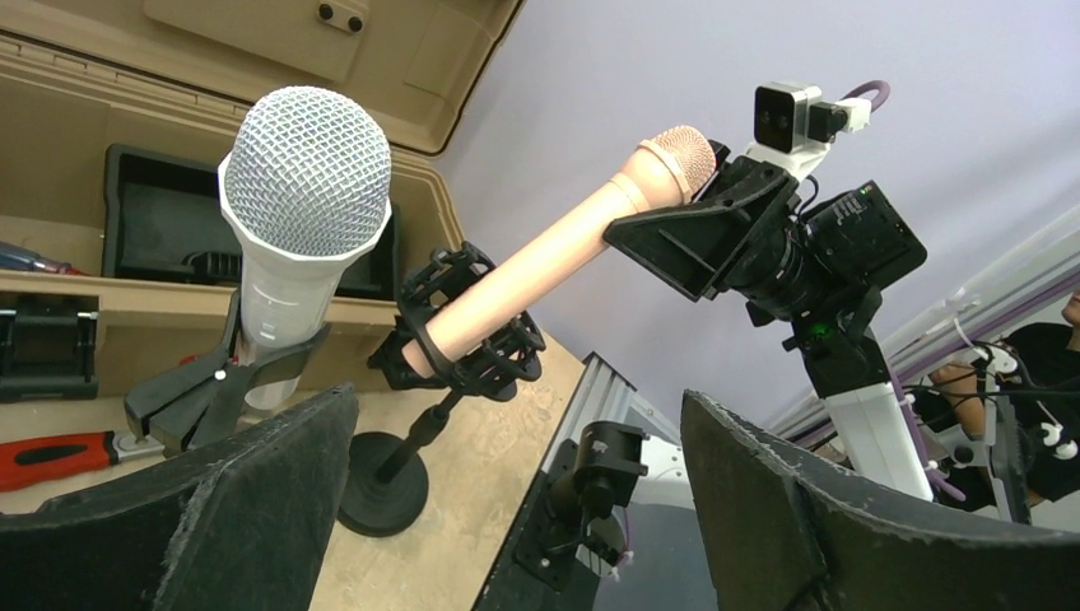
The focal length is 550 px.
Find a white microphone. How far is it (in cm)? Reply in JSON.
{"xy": [305, 166], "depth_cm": 14.2}
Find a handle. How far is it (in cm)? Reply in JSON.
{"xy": [42, 458], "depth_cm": 40.9}
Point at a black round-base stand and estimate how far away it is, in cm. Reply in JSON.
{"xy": [383, 499], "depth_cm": 54.5}
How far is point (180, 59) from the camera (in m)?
0.497
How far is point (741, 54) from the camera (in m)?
0.631
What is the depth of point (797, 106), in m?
0.352
